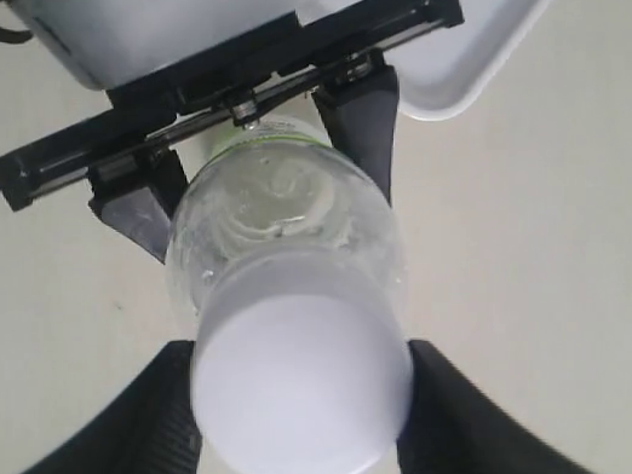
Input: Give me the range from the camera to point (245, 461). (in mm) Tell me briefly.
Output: The distance from the camera to point (245, 461) is 76 millimeters.
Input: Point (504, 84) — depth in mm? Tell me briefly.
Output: Judging by eye, point (504, 84) is 349 millimeters from the camera.
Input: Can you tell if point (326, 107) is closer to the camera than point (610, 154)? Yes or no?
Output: yes
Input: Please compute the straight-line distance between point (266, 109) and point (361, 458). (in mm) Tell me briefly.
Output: distance from point (266, 109) to point (361, 458) is roughly 126 millimeters
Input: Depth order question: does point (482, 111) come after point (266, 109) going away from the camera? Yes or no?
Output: yes
